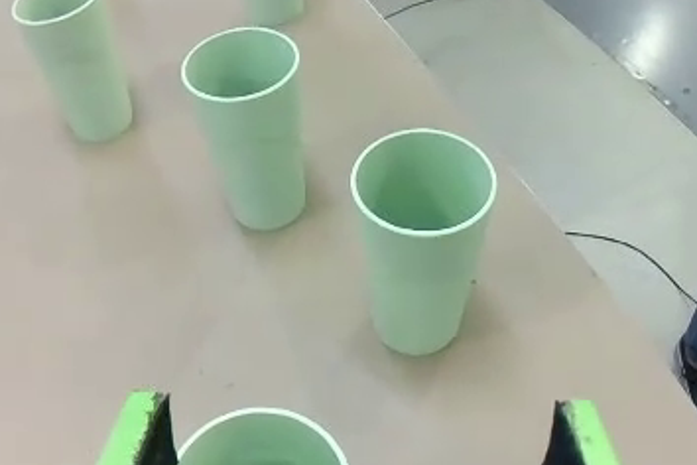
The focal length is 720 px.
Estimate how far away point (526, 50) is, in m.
1.966
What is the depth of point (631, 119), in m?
1.717
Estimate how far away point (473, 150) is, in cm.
45.8
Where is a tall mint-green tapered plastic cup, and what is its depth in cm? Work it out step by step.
Pixel: (422, 184)
Endpoints: (423, 131), (423, 353)
Size in the image = 353 - 131 = 222 px
Physical size ≈ 15.7 cm
Depth = focal length × physical size / size in the image = 720 × 15.7 / 222 = 50.9 cm
